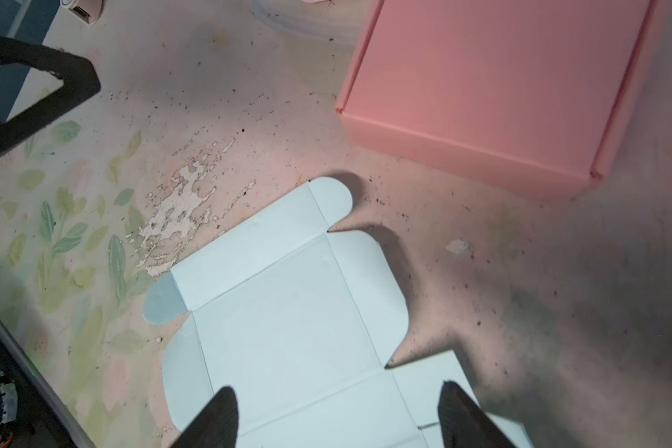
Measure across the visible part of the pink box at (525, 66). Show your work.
True size ≈ 15.4 cm
Edge pixels: (368, 19), (635, 100)
Apparent size = √((635 - 368)² + (100 - 19)²) = 279 px
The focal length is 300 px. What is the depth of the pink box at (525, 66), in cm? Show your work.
Distance = focal length × true size / apparent size = 300 × 15.4 / 279 = 16.6 cm
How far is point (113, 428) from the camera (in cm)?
27.5
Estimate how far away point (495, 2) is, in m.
0.176
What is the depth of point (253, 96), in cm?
27.6
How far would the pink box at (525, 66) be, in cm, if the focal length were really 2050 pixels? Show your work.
Distance = focal length × true size / apparent size = 2050 × 15.4 / 279 = 113.2 cm
